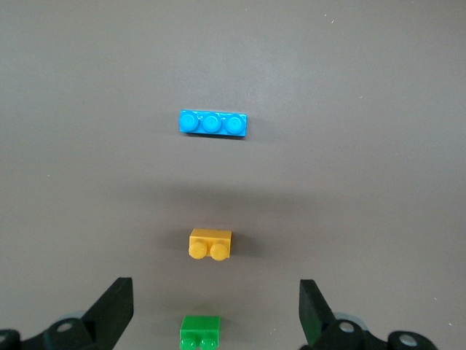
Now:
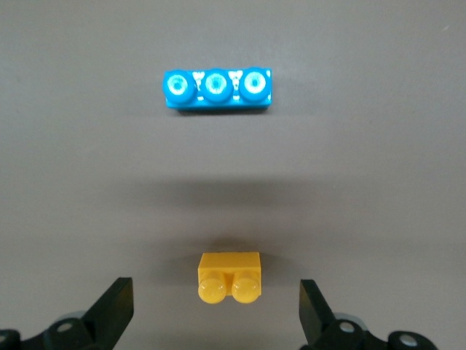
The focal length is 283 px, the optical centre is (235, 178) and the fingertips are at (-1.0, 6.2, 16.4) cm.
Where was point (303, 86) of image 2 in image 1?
[268, 124]
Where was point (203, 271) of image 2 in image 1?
[193, 238]
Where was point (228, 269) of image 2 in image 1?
[209, 239]
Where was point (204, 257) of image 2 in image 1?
[194, 230]
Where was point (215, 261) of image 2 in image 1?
[201, 233]
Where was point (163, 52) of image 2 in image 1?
[180, 95]
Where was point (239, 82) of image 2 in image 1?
[226, 122]
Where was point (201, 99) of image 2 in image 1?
[201, 129]
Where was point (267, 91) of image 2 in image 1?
[242, 129]
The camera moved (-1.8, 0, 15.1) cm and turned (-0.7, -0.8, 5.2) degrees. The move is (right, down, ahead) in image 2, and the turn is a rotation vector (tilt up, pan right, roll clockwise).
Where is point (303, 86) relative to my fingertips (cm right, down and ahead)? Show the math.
Same point in image 1: (268, 124)
Lens distortion: small
Corrected for the turn = (268, 124) rotated by (0.7, 0.8, -5.2) degrees = (267, 117)
Disparity in x = 267 - 303 = -36 px
Pixels from centre = 267 - 235 = 32 px
Depth = (focal length × move right - pixels from centre × move ahead) / disparity = (283 × (-1.8) - 32 × 15.1) / (-36) = (-509.4 - 483.2) / (-36) = -992.6 / (-36) = 27.6 cm
Right of the camera = (x - centre x) × depth / focal length = (303 - 235) × 27.6 / 283 = 6.6 cm
Down from the camera = (y - centre y) × depth / focal length = (86 - 178) × 27.6 / 283 = -9.0 cm
From the fingertips = (right, down, depth) - fingertips = (6.6, -9.0, 27.6) - (-1.0, 6.2, 16.4) = (7.6, -15.2, 11.2) cm
Would the fingertips close on that exact spot? no
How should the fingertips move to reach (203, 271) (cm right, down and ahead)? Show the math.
Same point in image 1: (193, 238)
Lens distortion: small
Corrected for the turn = (193, 238) rotated by (0.7, 0.8, -5.2) degrees = (203, 238)
Disparity in y = 238 - 271 = -33 px
Pixels from centre = 238 - 178 = 60 px
Depth = (focal length × move down - pixels from centre × move ahead) / disparity = (283 × 0 - 60 × 15.1) / (-33) = (0 - 906) / (-33) = -906 / (-33) = 27.5 cm
Right of the camera = (x - centre x) × depth / focal length = (203 - 235) × 27.5 / 283 = -3.1 cm
Down from the camera = (y - centre y) × depth / focal length = (271 - 178) × 27.5 / 283 = 9.0 cm
From the fingertips = (right, down, depth) - fingertips = (-3.1, 9.0, 27.5) - (-1.0, 6.2, 16.4) = (-2.1, 2.8, 11.1) cm
Would the fingertips close on that exact spot? no
